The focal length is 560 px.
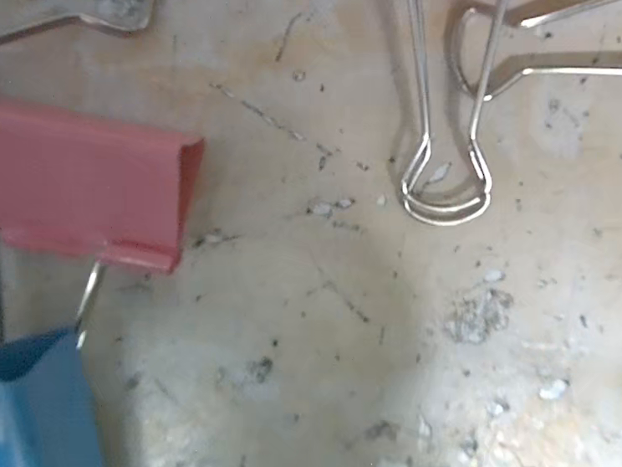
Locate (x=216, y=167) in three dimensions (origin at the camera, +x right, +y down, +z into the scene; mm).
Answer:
(-20, -14, 124)

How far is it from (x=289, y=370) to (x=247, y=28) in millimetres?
70

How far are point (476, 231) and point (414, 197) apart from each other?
1.6cm

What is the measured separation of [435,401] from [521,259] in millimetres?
36

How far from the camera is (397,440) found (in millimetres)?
128

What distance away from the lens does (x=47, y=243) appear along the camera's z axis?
11.7 centimetres

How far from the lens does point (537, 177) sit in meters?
0.121

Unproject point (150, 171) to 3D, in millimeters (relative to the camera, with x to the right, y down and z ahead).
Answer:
(-28, -11, 108)

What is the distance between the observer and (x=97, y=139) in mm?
106

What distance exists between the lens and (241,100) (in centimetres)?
12.2

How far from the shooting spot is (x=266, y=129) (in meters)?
0.123

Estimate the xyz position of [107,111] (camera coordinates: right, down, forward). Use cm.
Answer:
(-4.2, -2.5, 12.4)

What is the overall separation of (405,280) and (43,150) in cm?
7.5

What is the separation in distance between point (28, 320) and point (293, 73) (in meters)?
0.073

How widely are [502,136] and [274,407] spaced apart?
75mm

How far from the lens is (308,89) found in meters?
0.121

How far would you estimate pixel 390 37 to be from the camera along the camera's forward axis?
0.119 m

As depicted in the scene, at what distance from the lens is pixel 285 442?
12.9 centimetres
